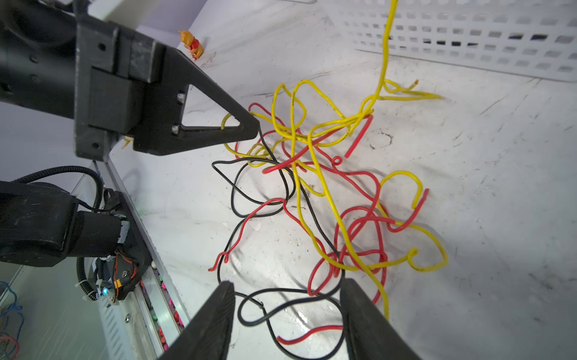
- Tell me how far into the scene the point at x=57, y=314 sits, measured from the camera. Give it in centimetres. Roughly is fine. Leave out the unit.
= 37
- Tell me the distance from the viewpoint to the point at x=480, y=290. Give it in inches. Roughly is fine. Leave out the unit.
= 5
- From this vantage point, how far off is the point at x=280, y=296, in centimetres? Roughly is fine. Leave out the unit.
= 19
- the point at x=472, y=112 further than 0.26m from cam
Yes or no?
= no
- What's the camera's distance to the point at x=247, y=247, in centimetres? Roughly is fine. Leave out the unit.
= 23
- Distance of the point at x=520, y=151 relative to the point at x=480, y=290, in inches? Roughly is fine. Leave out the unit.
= 4
